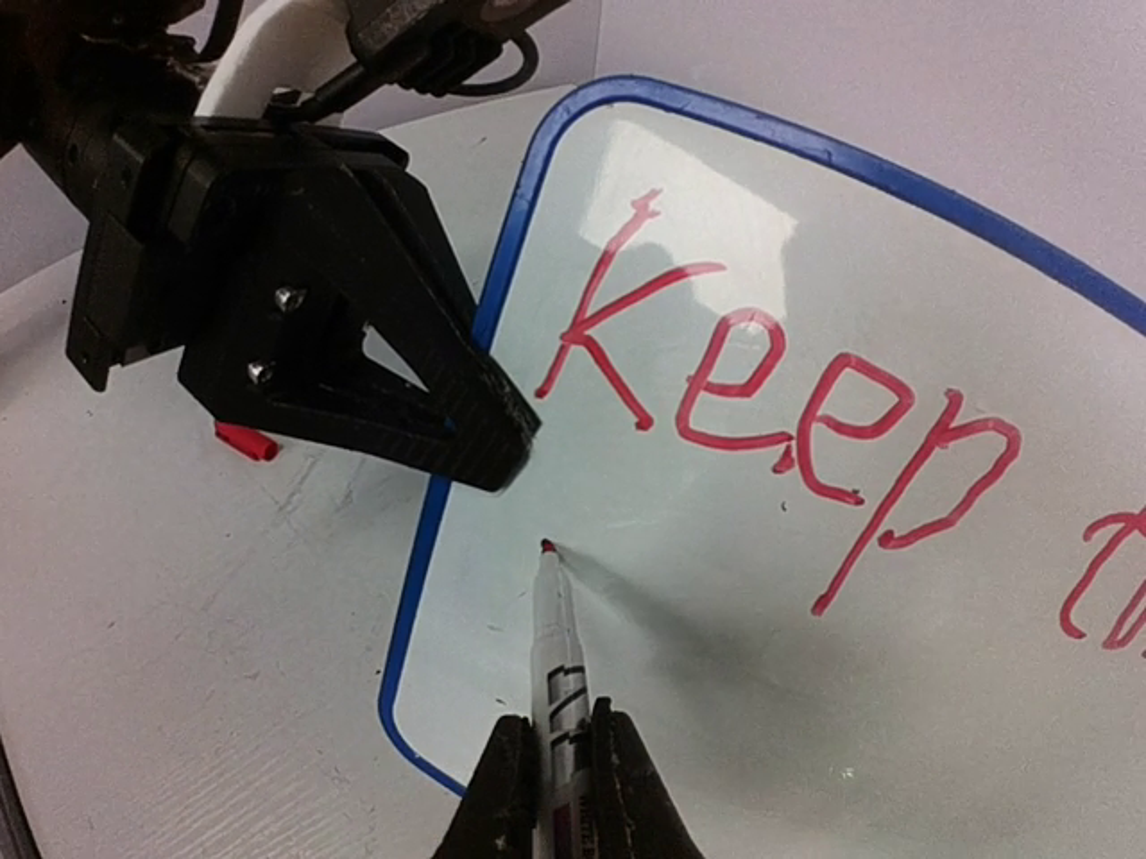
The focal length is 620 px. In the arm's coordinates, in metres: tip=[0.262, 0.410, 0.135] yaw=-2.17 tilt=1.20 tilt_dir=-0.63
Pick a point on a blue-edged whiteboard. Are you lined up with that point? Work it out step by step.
Blue-edged whiteboard: at (833, 475)
Spot straight below the gripper: (572, 742)
Error right in the image ≈ 0.049 m
Error up in the image ≈ 0.042 m
Image right, in the arm's axes = (cos(yaw), sin(yaw)) = (cos(-2.17), sin(-2.17)) = (-0.564, -0.826)
Image up, in the arm's axes = (-sin(yaw), cos(yaw)) = (0.826, -0.564)
Move = error right × image right + error up × image up = 0.049 × (-0.564, -0.826) + 0.042 × (0.826, -0.564) = (0.007, -0.064) m
New position = tip + move = (0.262, 0.410) + (0.007, -0.064) = (0.269, 0.346) m
Length of the move = √(0.007² + (-0.064)²) = 0.064 m
Lined up (within 0.02 m)? 0.064 ≥ 0.02, so no
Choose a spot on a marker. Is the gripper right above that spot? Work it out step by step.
Marker: at (566, 836)
Spot straight below the gripper: (572, 742)
Error right in the image ≈ -0.003 m
Error up in the image ≈ -0.018 m
Image right, in the arm's axes = (cos(yaw), sin(yaw)) = (cos(-2.17), sin(-2.17)) = (-0.564, -0.826)
Image up, in the arm's axes = (-sin(yaw), cos(yaw)) = (0.826, -0.564)
Move = error right × image right + error up × image up = -0.003 × (-0.564, -0.826) + (-0.018) × (0.826, -0.564) = (-0.013, 0.013) m
New position = tip + move = (0.262, 0.410) + (-0.013, 0.013) = (0.249, 0.423) m
Length of the move = √((-0.013)² + 0.013²) = 0.018 m
Lined up (within 0.02 m)? 0.018 < 0.02, so yes
